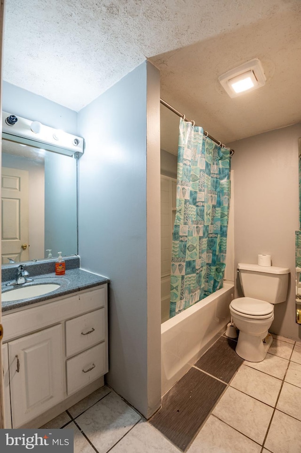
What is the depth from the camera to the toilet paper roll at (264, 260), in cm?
226.4
